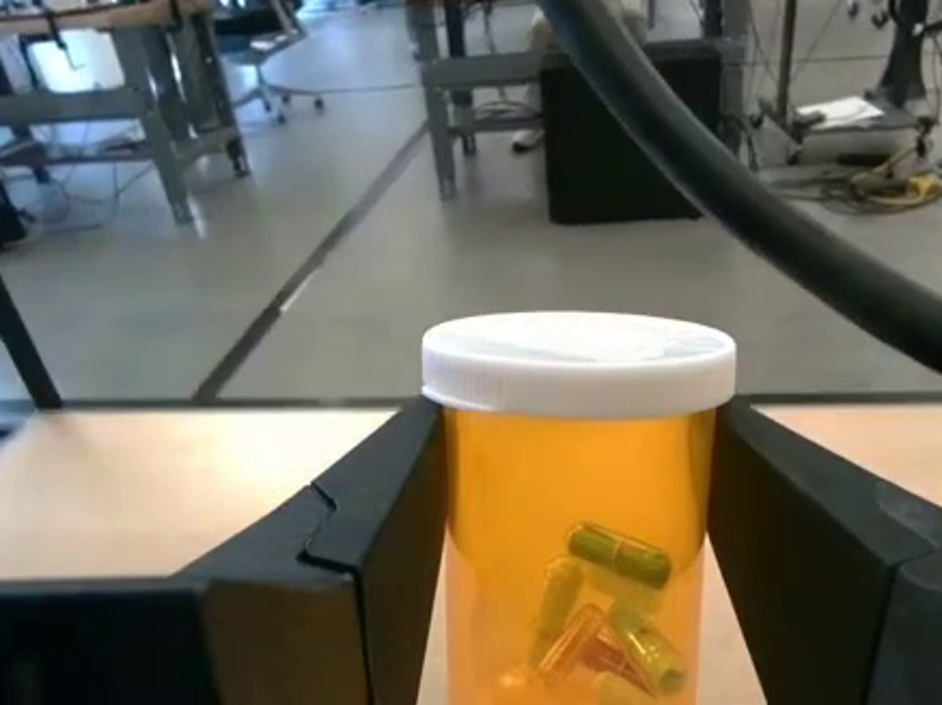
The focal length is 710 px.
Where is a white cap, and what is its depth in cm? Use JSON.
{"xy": [548, 363], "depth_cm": 8.6}
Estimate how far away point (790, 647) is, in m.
0.08
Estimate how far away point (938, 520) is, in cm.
6.6
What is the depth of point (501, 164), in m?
3.02
